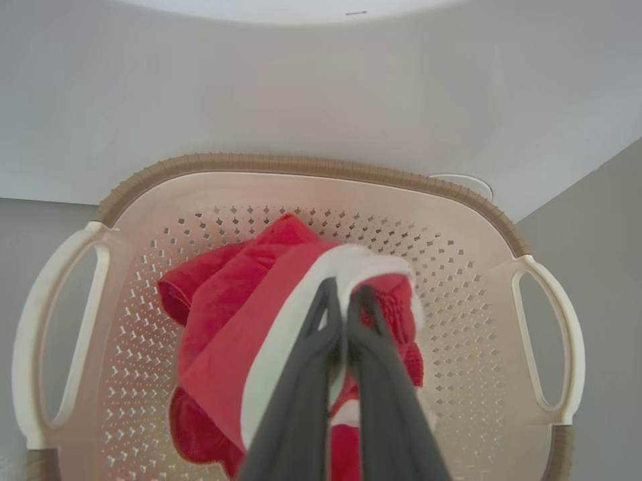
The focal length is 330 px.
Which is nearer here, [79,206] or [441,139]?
[441,139]

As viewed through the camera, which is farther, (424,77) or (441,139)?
(441,139)

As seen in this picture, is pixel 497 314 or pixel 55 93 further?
pixel 497 314

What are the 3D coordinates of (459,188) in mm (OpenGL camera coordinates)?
(108, 40, -246)

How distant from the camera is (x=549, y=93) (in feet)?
0.592

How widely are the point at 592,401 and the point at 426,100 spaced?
0.391 meters

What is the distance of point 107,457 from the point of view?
0.192 metres

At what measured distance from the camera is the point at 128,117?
211 millimetres

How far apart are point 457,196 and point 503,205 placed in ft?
0.306

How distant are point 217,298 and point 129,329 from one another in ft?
0.239

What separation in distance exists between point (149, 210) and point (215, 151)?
0.061 m

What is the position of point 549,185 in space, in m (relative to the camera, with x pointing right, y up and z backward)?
(0.204, 0.049, -0.275)

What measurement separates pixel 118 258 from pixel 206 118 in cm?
10.6

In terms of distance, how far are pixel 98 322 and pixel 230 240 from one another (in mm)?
119

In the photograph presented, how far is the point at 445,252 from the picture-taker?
282 millimetres

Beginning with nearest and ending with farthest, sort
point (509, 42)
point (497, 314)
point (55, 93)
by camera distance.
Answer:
point (509, 42), point (55, 93), point (497, 314)

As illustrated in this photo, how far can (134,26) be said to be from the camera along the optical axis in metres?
0.155

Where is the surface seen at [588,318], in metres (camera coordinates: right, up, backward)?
(0.334, -0.098, -0.380)

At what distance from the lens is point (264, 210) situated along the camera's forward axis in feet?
0.889

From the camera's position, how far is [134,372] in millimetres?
229

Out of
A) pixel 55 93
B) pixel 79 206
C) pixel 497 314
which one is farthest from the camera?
pixel 79 206

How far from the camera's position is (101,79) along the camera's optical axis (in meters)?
0.183

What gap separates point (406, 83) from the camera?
0.180 m
